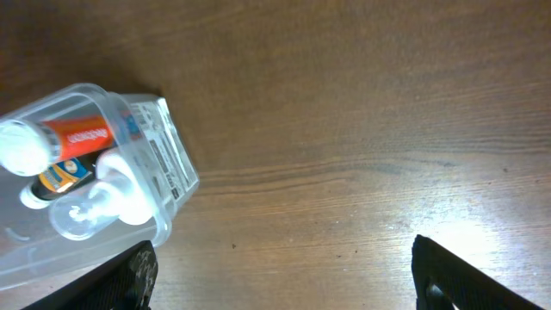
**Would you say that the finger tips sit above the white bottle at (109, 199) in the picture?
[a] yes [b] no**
b

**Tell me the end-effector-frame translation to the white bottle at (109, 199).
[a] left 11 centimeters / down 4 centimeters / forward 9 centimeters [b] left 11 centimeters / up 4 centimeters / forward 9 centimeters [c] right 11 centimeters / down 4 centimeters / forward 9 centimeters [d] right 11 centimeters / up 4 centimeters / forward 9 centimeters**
a

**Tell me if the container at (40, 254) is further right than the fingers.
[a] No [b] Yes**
a

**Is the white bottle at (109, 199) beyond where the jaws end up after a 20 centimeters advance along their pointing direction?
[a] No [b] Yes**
a

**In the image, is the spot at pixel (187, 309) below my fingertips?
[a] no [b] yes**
b

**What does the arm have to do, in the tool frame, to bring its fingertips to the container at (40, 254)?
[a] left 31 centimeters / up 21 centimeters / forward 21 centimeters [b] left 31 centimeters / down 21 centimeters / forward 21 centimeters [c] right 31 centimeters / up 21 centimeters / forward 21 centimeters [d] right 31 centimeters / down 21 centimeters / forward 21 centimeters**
b

